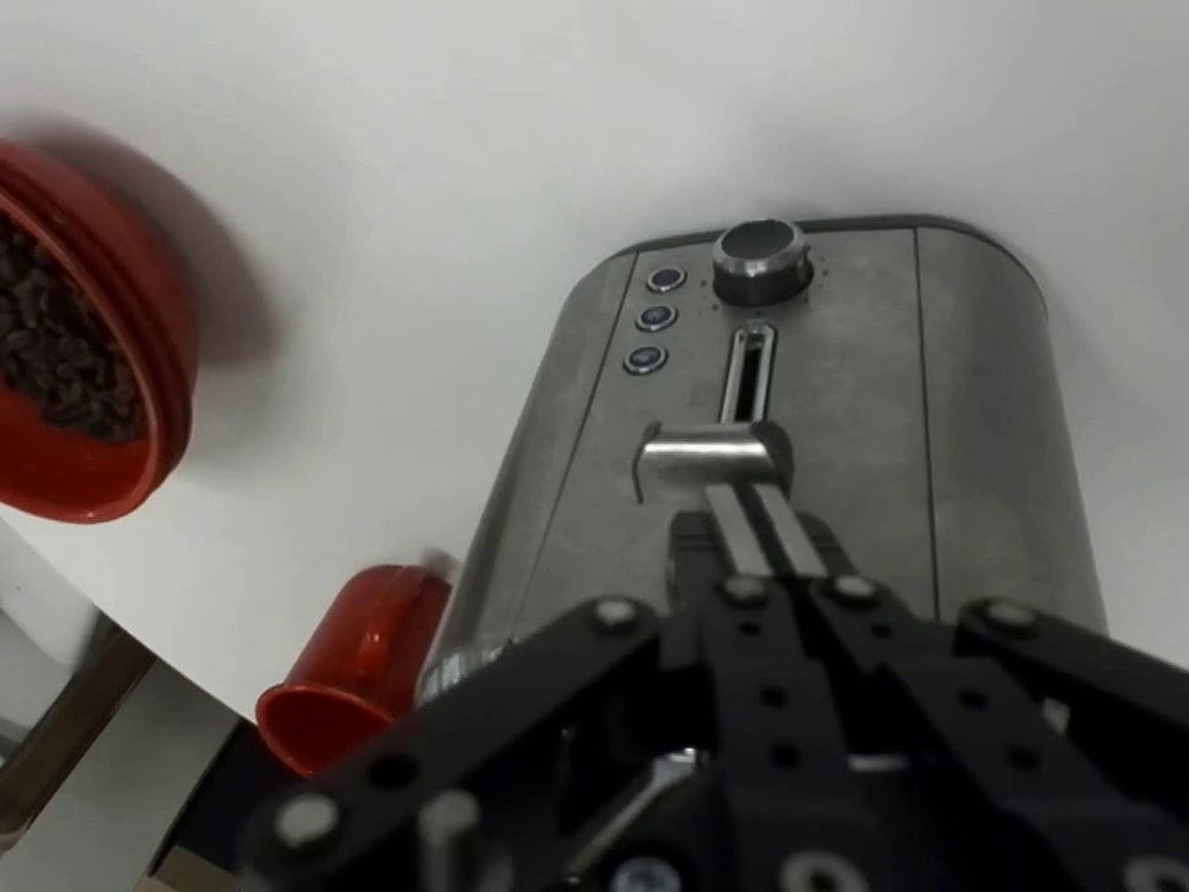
How wide is the round knob where the fingers would close on it (cm)? Answer in a sentence.
Width-wise, the round knob comes in at 2.5 centimeters.

